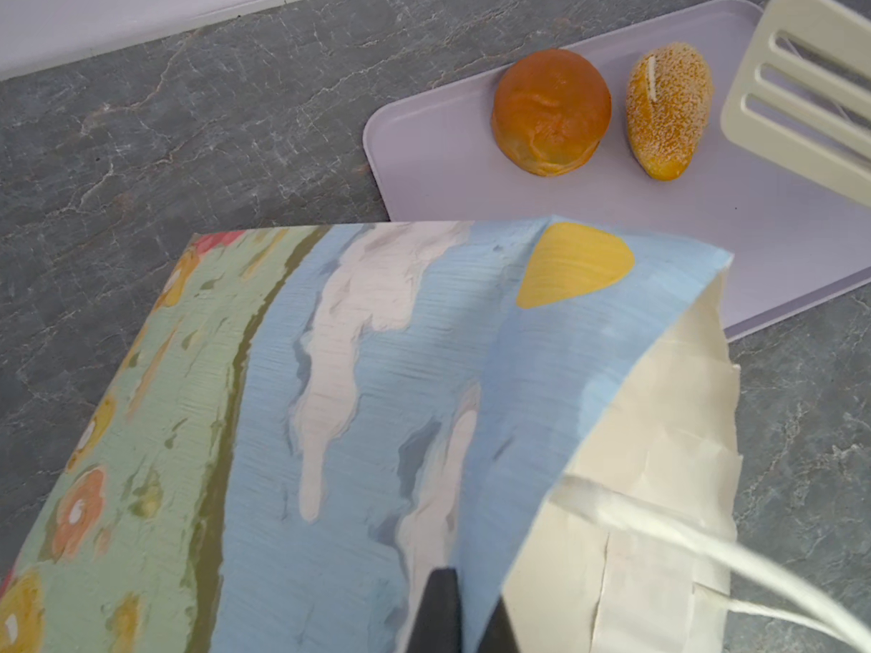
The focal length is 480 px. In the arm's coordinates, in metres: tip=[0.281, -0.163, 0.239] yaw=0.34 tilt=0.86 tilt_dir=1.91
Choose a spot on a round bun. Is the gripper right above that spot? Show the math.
Round bun: at (548, 112)
Spot straight below the gripper: (446, 560)
Error right in the picture ≈ 0.077 m
Error up in the picture ≈ 0.284 m
Picture right, in the arm's axes = (cos(yaw), sin(yaw)) = (cos(0.34), sin(0.34)) = (0.943, 0.333)
Picture up, in the arm's axes = (-sin(yaw), cos(yaw)) = (-0.333, 0.943)
Move = error right · picture right + error up · picture up = 0.077 · (0.943, 0.333) + 0.284 · (-0.333, 0.943) = (-0.022, 0.293) m
Goal = tip + move = (0.281, -0.163) + (-0.022, 0.293) = (0.259, 0.130) m
Length of the move = √((-0.022)² + 0.293²) = 0.294 m
Lined up (within 0.02 m)? 0.294 ≥ 0.02, so no
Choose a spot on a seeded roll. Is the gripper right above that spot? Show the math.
Seeded roll: at (667, 112)
Spot straight below the gripper: (446, 560)
Error right in the picture ≈ 0.166 m
Error up in the picture ≈ 0.283 m
Picture right, in the arm's axes = (cos(yaw), sin(yaw)) = (cos(0.34), sin(0.34)) = (0.943, 0.333)
Picture up, in the arm's axes = (-sin(yaw), cos(yaw)) = (-0.333, 0.943)
Move = error right · picture right + error up · picture up = 0.166 · (0.943, 0.333) + 0.283 · (-0.333, 0.943) = (0.062, 0.322) m
Goal = tip + move = (0.281, -0.163) + (0.062, 0.322) = (0.343, 0.159) m
Length of the move = √(0.062² + 0.322²) = 0.328 m
Lined up (within 0.02 m)? 0.328 ≥ 0.02, so no
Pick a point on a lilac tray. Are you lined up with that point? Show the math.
Lilac tray: at (798, 250)
Spot straight below the gripper: (446, 560)
Error right in the picture ≈ 0.270 m
Error up in the picture ≈ 0.199 m
Picture right, in the arm's axes = (cos(yaw), sin(yaw)) = (cos(0.34), sin(0.34)) = (0.943, 0.333)
Picture up, in the arm's axes = (-sin(yaw), cos(yaw)) = (-0.333, 0.943)
Move = error right · picture right + error up · picture up = 0.270 · (0.943, 0.333) + 0.199 · (-0.333, 0.943) = (0.188, 0.278) m
Goal = tip + move = (0.281, -0.163) + (0.188, 0.278) = (0.469, 0.115) m
Length of the move = √(0.188² + 0.278²) = 0.336 m
Lined up (within 0.02 m)? 0.336 ≥ 0.02, so no
